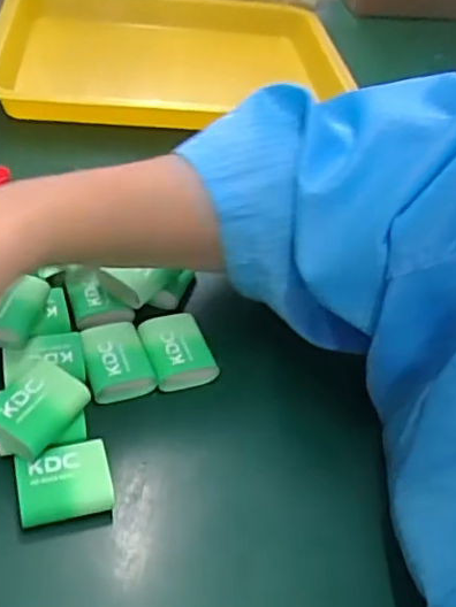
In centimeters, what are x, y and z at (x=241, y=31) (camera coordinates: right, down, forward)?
(1.5, -31.3, 74.0)

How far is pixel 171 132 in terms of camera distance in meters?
0.57

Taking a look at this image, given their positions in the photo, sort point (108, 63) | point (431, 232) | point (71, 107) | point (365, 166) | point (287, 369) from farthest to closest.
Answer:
point (108, 63)
point (71, 107)
point (287, 369)
point (365, 166)
point (431, 232)

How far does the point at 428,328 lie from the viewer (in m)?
0.30

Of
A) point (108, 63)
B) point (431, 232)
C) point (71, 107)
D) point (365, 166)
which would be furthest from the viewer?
point (108, 63)

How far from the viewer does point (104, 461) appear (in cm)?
31.1

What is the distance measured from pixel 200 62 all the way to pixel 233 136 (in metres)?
0.48

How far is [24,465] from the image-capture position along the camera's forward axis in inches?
11.72

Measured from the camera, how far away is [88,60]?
0.75 m

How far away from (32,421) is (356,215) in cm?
17.8

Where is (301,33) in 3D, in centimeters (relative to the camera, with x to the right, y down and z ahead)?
(8.3, -31.0, 74.5)

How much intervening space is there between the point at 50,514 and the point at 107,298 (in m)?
0.13

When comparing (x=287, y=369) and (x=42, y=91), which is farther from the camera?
(x=42, y=91)

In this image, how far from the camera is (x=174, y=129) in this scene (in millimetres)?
565

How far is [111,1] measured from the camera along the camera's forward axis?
69.9 centimetres

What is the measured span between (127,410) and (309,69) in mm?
580

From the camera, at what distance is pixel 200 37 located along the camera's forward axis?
0.74 metres

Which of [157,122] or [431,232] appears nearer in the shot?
[431,232]

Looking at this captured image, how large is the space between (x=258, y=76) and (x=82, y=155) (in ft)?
1.07

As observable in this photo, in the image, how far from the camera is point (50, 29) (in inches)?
27.89

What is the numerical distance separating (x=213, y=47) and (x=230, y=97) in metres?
0.08

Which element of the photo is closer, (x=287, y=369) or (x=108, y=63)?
(x=287, y=369)

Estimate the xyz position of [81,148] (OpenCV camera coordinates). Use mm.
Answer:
(-130, -137, 564)
